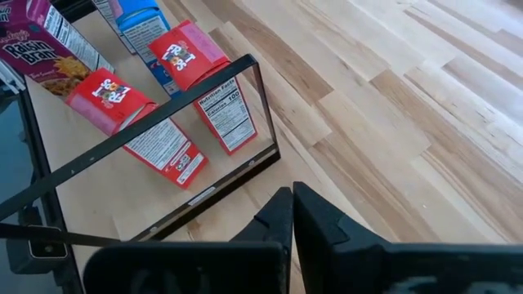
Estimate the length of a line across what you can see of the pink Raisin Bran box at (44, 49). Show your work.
Real size ≈ 8.0 cm
Edges: (21, 72), (70, 24)
Size in the image = √((70 - 21)² + (72 - 24)²) = 69 px
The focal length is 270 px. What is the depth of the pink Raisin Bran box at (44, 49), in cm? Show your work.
Depth = focal length × real size / size in the image = 270 × 8.0 / 69 = 31.3 cm
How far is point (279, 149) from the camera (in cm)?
32.5
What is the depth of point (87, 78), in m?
0.210
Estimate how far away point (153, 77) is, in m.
0.377
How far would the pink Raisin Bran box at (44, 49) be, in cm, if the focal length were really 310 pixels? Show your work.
Depth = focal length × real size / size in the image = 310 × 8.0 / 69 = 35.9 cm
